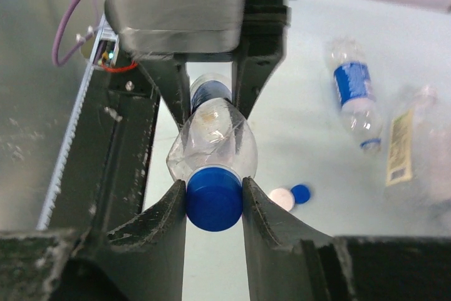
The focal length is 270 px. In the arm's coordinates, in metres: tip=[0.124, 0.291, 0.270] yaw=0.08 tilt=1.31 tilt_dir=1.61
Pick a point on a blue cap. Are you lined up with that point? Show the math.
Blue cap: pixel (214, 199)
Spot straight below the gripper: (214, 183)
Gap right in the picture ≈ -0.002 m
Gap up in the picture ≈ -0.012 m
Picture right, in the arm's axes = (cos(yaw), sin(yaw)) = (cos(0.08), sin(0.08)) = (0.997, 0.080)
Picture up, in the arm's axes = (-sin(yaw), cos(yaw)) = (-0.080, 0.997)
Move = gap right · picture right + gap up · picture up = -0.002 · (0.997, 0.080) + (-0.012) · (-0.080, 0.997) = (-0.001, -0.012) m
New position = tip + move = (0.124, 0.291) + (-0.001, -0.012) = (0.123, 0.279) m
Length of the move = √((-0.001)² + (-0.012)²) = 0.012 m
Lined up (within 0.02 m)? 0.012 < 0.02, so yes
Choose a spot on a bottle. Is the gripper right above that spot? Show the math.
Bottle: pixel (212, 156)
Spot straight below the gripper: (214, 183)
Gap right in the picture ≈ 0.000 m
Gap up in the picture ≈ 0.019 m
Picture right, in the arm's axes = (cos(yaw), sin(yaw)) = (cos(0.08), sin(0.08)) = (0.997, 0.080)
Picture up, in the arm's axes = (-sin(yaw), cos(yaw)) = (-0.080, 0.997)
Move = gap right · picture right + gap up · picture up = 0.000 · (0.997, 0.080) + 0.019 · (-0.080, 0.997) = (-0.002, 0.019) m
New position = tip + move = (0.124, 0.291) + (-0.002, 0.019) = (0.122, 0.310) m
Length of the move = √((-0.002)² + 0.019²) = 0.019 m
Lined up (within 0.02 m)? 0.019 < 0.02, so yes
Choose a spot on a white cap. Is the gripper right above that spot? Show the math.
White cap: pixel (280, 195)
Spot straight below the gripper: (214, 183)
Gap right in the picture ≈ 0.136 m
Gap up in the picture ≈ 0.064 m (measured parallel to the ground, though from here the point appears below the landing spot)
Picture right, in the arm's axes = (cos(yaw), sin(yaw)) = (cos(0.08), sin(0.08)) = (0.997, 0.080)
Picture up, in the arm's axes = (-sin(yaw), cos(yaw)) = (-0.080, 0.997)
Move = gap right · picture right + gap up · picture up = 0.136 · (0.997, 0.080) + 0.064 · (-0.080, 0.997) = (0.130, 0.075) m
New position = tip + move = (0.124, 0.291) + (0.130, 0.075) = (0.254, 0.366) m
Length of the move = √(0.130² + 0.075²) = 0.150 m
Lined up (within 0.02 m)? 0.150 ≥ 0.02, so no
